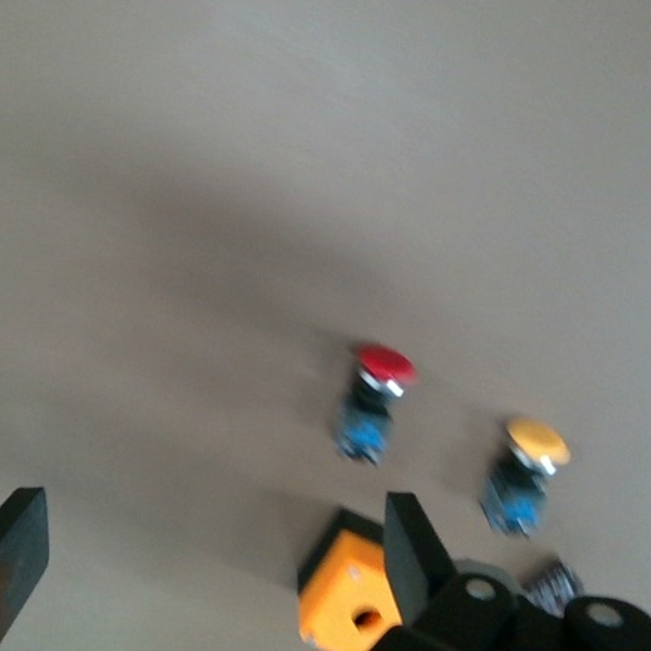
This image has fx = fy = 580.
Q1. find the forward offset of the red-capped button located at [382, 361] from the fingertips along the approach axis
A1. 23.3 centimetres

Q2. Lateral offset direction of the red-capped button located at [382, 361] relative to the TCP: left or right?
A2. right

